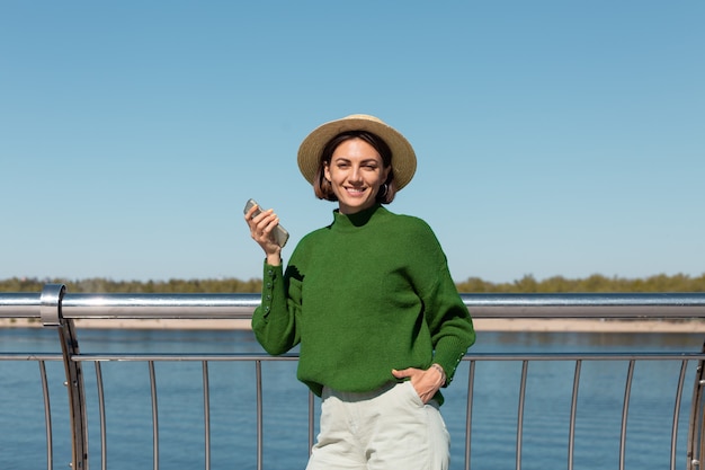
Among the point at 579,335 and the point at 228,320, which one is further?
the point at 579,335

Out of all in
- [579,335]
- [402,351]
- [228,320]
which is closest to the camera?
[402,351]

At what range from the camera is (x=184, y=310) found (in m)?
3.18

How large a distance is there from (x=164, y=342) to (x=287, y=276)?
169 ft

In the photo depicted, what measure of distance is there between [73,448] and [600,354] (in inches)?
90.1

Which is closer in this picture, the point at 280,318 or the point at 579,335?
the point at 280,318

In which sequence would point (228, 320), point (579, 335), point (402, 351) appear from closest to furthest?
point (402, 351) < point (228, 320) < point (579, 335)

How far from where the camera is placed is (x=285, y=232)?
8.00 feet

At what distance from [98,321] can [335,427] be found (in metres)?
1.41

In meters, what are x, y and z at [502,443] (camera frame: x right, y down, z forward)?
(3.04, 4.22, 16.19)

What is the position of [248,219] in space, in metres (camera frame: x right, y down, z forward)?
(-0.31, -0.05, 2.42)

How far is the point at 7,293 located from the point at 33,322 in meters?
0.17

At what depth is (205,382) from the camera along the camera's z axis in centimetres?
339

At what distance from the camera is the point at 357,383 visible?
7.76ft

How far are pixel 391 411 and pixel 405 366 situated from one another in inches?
5.5

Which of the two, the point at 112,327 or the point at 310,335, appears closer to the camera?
the point at 310,335

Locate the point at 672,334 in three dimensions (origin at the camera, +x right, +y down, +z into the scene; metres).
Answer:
(30.39, 9.40, 75.88)

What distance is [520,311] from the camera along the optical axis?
10.5ft

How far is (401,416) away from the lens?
2.36 meters

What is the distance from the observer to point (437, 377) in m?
2.37

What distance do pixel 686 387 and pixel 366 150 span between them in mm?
23648

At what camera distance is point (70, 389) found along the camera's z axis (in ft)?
10.9

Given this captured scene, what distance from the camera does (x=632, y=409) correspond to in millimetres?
21391
